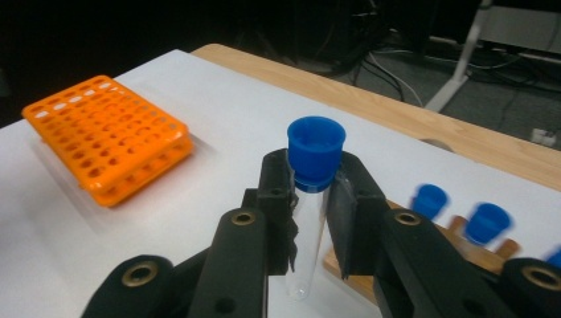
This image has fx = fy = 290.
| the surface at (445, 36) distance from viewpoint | 189.3 cm |
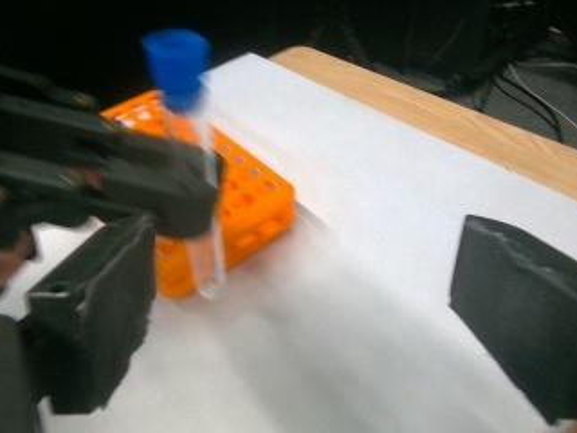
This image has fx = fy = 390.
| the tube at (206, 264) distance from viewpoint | 15.9 cm |
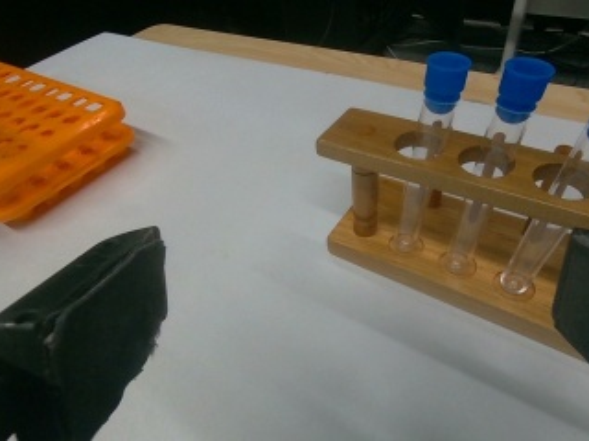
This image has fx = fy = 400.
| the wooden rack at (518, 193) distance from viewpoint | 14.7 cm |
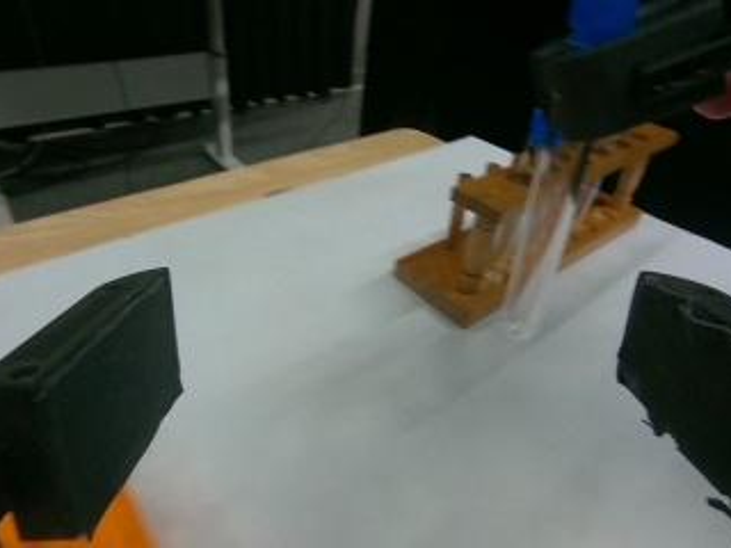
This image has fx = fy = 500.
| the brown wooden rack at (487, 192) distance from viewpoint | 28.3 cm |
